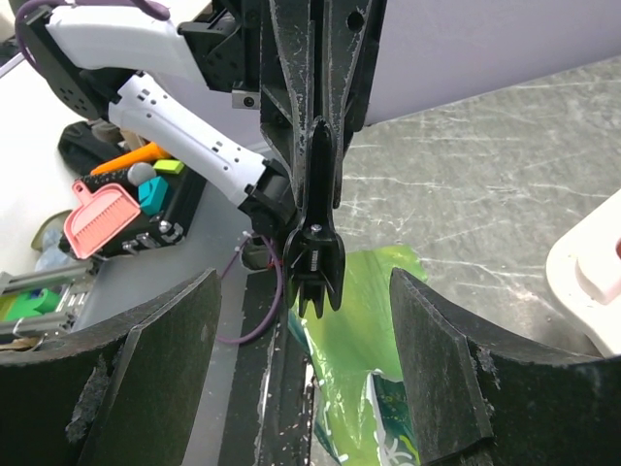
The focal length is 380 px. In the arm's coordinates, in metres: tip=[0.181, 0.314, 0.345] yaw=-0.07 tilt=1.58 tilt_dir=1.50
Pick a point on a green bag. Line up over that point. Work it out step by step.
Green bag: at (363, 426)
Going straight down, the gripper lands at: (396, 399)
Error right in the picture ~ -0.018 m
Error up in the picture ~ -0.021 m
Picture right, in the arm's axes = (cos(yaw), sin(yaw)) = (cos(-0.07), sin(-0.07)) = (0.998, -0.070)
Picture up, in the arm's axes = (-sin(yaw), cos(yaw)) = (0.070, 0.998)
Move = error right * picture right + error up * picture up = -0.018 * (0.998, -0.070) + (-0.021) * (0.070, 0.998) = (-0.019, -0.020) m
Goal = tip + move = (0.181, 0.314) + (-0.019, -0.020) = (0.162, 0.294) m
Length of the move = sqrt((-0.019)**2 + (-0.020)**2) = 0.028 m
Lined up to begin with (within 0.02 m)? 0.028 >= 0.02, so no
